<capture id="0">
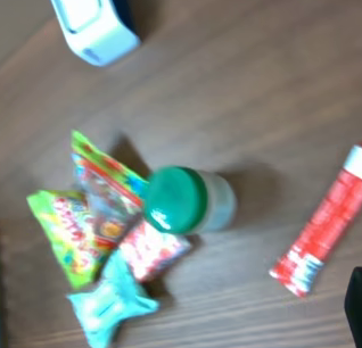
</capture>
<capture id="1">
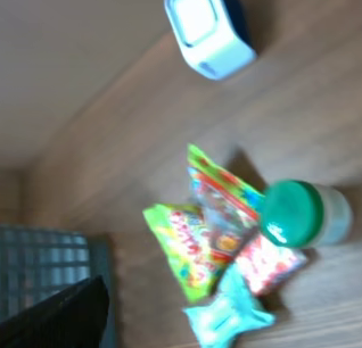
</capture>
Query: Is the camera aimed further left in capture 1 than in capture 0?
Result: Yes.
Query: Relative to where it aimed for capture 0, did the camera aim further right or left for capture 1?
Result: Left.
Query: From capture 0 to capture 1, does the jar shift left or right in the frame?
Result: Right.
